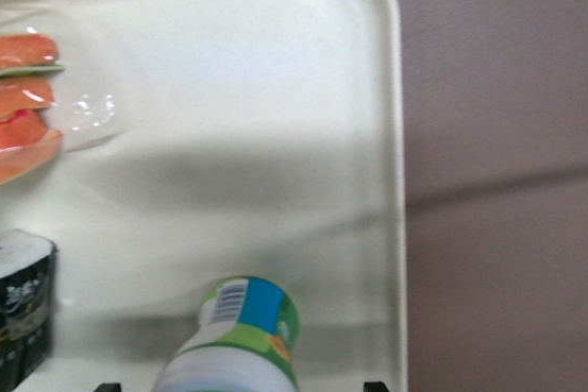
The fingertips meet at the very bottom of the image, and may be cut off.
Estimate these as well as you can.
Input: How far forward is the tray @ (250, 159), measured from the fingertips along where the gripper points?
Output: The tray @ (250, 159) is 4 centimeters ahead.
